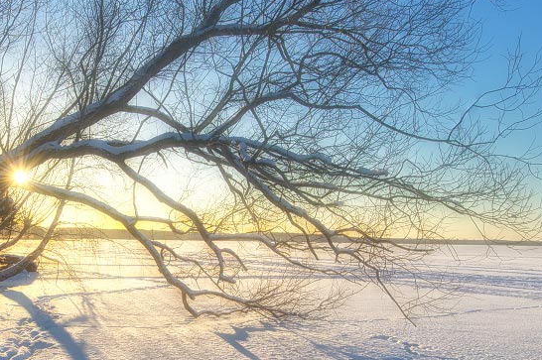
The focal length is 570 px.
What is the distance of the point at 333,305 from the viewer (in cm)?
953

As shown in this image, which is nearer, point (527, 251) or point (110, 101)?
point (110, 101)

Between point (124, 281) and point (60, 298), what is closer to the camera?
point (60, 298)

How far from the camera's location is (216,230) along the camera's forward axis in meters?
7.50

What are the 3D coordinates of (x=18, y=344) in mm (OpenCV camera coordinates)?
(-2788, 1812, 5759)

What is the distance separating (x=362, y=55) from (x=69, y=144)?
12.0 feet

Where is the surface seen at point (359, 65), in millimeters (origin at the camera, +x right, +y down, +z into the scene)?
(893, -1215, 7034)

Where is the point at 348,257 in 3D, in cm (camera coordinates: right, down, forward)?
(90, 98, 741)

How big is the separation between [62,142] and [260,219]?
2.83 metres

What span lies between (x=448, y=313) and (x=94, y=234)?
6.42m

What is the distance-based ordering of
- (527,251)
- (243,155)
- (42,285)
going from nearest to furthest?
(243,155) < (42,285) < (527,251)

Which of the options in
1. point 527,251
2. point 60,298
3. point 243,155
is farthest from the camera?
point 527,251

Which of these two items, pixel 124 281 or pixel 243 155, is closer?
pixel 243 155

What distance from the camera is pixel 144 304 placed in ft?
31.1

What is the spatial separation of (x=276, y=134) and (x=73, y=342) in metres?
3.40

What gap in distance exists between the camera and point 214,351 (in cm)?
605

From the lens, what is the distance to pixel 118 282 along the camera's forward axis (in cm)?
1342

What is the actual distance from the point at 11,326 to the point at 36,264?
7.13m

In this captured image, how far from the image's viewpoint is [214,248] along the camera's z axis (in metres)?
7.45

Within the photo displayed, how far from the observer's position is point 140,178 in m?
6.94

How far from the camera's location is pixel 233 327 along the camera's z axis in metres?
7.62

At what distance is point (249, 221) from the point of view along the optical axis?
24.2 ft

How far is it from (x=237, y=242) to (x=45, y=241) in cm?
530
